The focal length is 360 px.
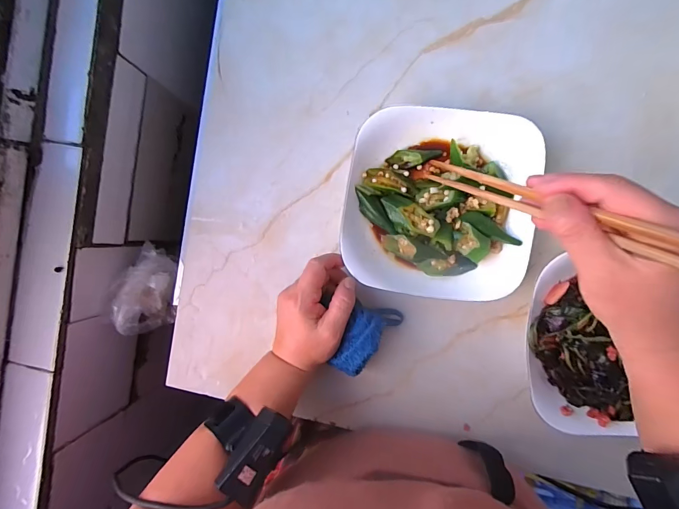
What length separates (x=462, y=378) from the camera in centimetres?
39.4

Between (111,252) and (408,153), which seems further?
(111,252)

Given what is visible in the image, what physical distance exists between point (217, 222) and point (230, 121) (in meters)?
0.111

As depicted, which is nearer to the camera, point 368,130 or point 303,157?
point 368,130

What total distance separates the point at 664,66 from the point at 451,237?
253mm

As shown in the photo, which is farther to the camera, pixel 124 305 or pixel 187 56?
pixel 187 56

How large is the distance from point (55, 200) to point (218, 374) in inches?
10.28

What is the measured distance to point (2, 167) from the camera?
0.318 metres

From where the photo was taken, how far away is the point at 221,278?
1.332 feet

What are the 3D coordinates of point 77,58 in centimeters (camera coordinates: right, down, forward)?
(-28.0, -20.9, 37.6)

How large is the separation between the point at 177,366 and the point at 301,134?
0.996 ft

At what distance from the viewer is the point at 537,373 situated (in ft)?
1.200

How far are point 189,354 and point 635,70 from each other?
547 mm

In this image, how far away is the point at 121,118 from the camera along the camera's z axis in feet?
1.287

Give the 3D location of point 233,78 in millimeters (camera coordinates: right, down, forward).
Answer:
(-117, -191, 392)

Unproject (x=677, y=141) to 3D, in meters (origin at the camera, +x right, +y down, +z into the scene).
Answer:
(0.319, -0.106, 0.366)

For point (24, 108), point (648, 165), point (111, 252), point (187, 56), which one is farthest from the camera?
point (187, 56)

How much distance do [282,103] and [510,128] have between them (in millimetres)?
228

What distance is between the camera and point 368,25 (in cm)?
38.5

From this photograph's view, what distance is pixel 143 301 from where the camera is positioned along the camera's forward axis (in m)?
0.417

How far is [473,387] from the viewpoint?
1.289 feet

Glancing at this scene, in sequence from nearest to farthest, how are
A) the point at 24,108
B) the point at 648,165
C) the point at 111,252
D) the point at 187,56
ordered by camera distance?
1. the point at 24,108
2. the point at 648,165
3. the point at 111,252
4. the point at 187,56

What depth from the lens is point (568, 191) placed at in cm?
23.6
